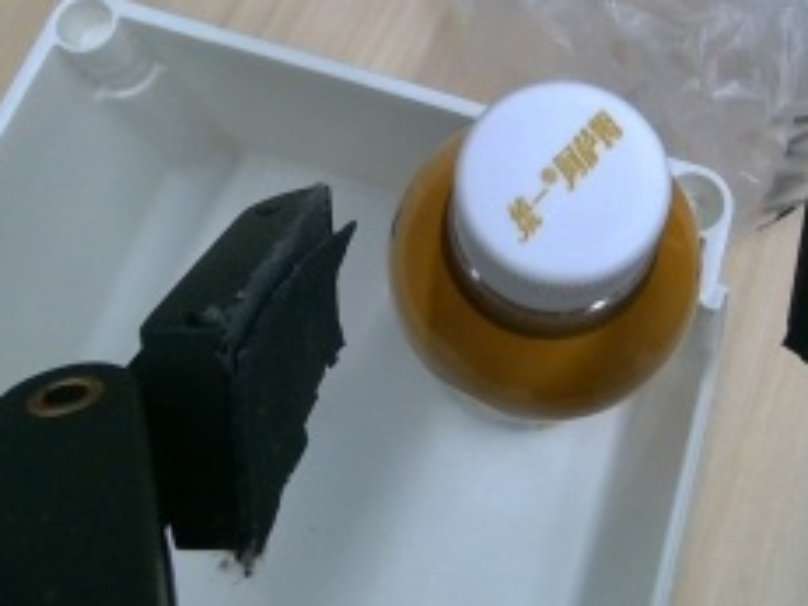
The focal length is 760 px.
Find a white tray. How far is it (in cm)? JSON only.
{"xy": [456, 513], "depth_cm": 24.5}
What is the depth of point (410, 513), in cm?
24.5
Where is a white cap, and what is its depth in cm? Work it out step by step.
Pixel: (557, 208)
Opposite edges: (549, 308), (574, 85)
Size in the image = √((574 − 549)² + (308 − 85)²) = 224 px
Actual size ≈ 3.1 cm
Depth = focal length × actual size ÷ size in the image = 760 × 3.1 ÷ 224 = 10.5 cm
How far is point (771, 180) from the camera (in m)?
0.263
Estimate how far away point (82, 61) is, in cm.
21.4
